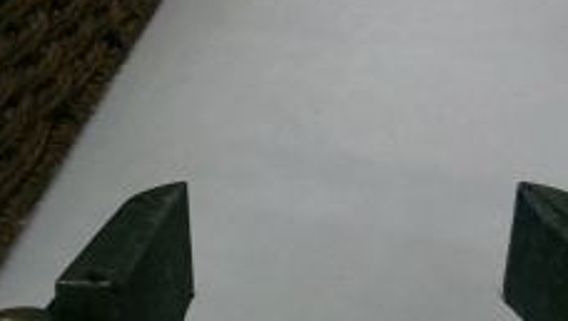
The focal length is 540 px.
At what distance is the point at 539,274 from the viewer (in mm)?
89

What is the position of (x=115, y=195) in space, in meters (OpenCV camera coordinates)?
(-0.057, 0.012, 0.186)

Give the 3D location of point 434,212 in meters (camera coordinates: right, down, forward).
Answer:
(0.050, 0.018, 0.178)

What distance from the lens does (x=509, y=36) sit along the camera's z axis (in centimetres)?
24.5

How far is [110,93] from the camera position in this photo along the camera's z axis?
221 mm

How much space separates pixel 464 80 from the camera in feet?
0.735

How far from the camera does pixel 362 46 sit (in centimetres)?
24.1

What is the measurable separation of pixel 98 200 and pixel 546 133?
0.543 ft

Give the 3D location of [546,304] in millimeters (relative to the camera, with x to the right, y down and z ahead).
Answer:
(44, 24, 87)

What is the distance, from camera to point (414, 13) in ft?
0.843

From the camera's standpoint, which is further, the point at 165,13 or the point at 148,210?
the point at 165,13

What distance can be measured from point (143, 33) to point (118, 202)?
0.097 meters

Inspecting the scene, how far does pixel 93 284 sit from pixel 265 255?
0.103 metres

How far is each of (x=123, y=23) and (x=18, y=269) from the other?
0.363 feet

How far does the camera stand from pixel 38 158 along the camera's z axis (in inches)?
7.18

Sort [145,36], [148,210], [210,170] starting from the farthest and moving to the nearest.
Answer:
1. [145,36]
2. [210,170]
3. [148,210]

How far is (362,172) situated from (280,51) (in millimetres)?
77

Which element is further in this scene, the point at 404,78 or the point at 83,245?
the point at 404,78

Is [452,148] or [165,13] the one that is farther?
[165,13]

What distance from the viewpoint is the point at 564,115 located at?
0.685 ft

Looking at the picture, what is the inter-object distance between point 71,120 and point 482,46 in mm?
174

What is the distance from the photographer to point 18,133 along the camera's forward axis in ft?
0.563

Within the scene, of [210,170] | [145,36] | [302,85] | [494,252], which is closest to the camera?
[494,252]
